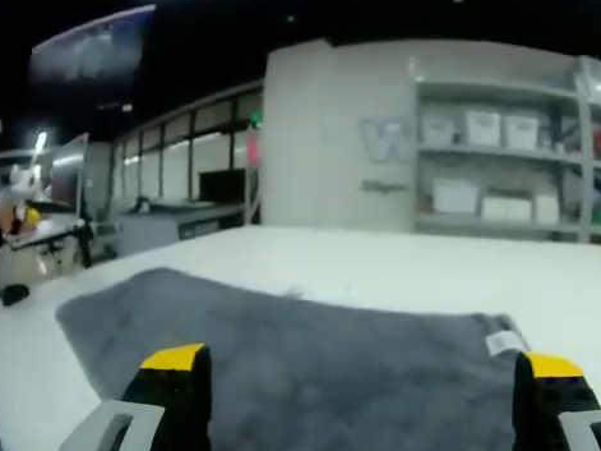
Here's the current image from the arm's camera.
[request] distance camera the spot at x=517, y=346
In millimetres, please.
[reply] 213
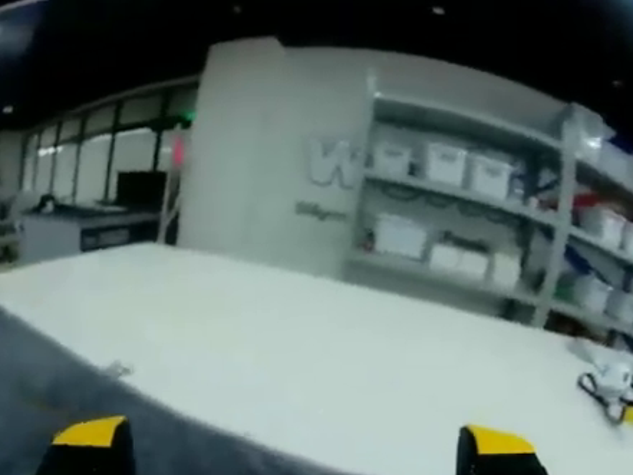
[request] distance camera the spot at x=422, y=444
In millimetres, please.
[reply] 267
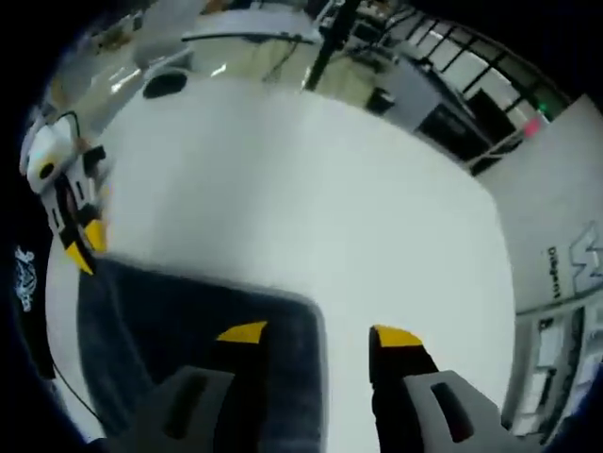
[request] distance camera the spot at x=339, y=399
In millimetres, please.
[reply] 175
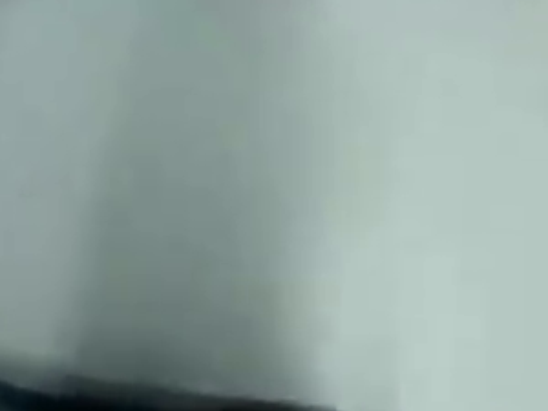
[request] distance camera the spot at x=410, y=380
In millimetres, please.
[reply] 122
